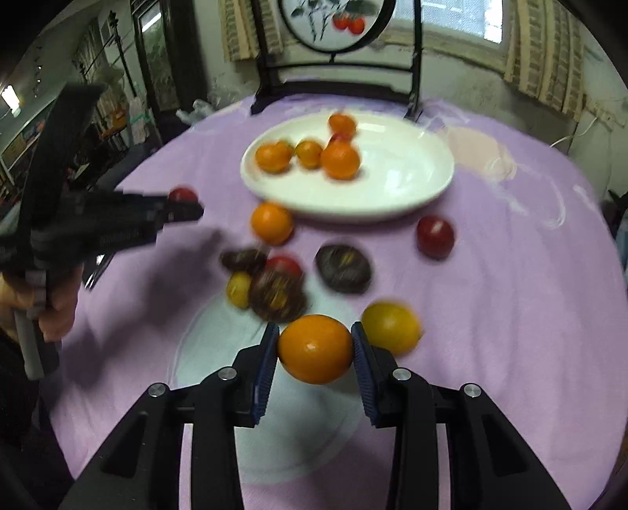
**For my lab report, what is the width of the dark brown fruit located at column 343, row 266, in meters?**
Best guess: 0.040 meters.

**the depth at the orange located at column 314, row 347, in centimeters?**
I'd estimate 10.1 centimeters.

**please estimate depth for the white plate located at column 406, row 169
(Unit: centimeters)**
Estimated at 26.7 centimeters.

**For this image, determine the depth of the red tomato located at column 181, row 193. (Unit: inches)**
Its depth is about 6.9 inches.

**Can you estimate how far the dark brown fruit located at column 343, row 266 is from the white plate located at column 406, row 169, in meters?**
About 0.176 meters, straight-line.

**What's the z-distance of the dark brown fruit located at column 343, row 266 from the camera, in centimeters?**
I'd estimate 17.8 centimeters.

